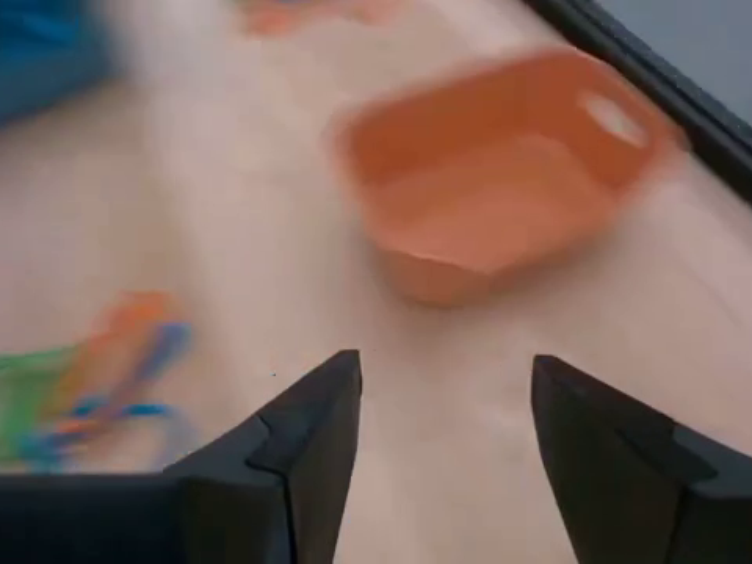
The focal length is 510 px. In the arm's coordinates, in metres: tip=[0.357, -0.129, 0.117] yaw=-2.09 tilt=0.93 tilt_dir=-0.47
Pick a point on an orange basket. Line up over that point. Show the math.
Orange basket: at (503, 173)
Where the gripper would land: (447, 486)
Gap right in the image ≈ 0.040 m
Gap up in the image ≈ 0.175 m
Image right, in the arm's axes = (cos(yaw), sin(yaw)) = (cos(-2.09), sin(-2.09)) = (-0.496, -0.868)
Image up, in the arm's axes = (-sin(yaw), cos(yaw)) = (0.868, -0.496)
Move = gap right × image right + gap up × image up = 0.040 × (-0.496, -0.868) + 0.175 × (0.868, -0.496) = (0.132, -0.122) m
Target = tip + move = (0.357, -0.129) + (0.132, -0.122) = (0.489, -0.251) m
Distance to move = √(0.132² + (-0.122)²) = 0.180 m
Already lined up (within 0.02 m)? 0.180 ≥ 0.02, so no
